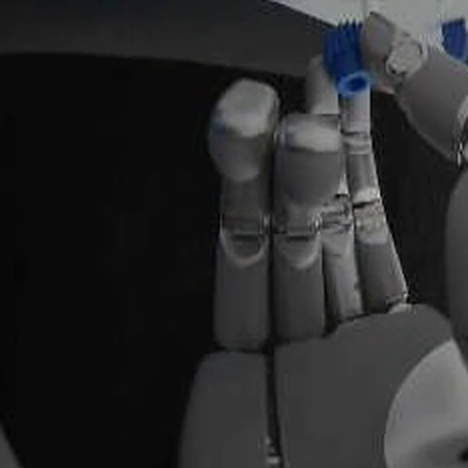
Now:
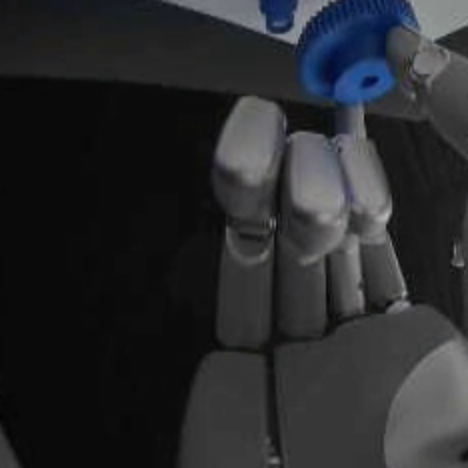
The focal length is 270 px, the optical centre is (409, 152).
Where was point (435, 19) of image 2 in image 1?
out of view
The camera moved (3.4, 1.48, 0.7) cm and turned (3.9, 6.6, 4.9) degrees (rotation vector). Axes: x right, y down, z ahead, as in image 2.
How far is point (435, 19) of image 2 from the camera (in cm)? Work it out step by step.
Same point in image 1: out of view, so can't triangulate
Depth ~ 22.4 cm
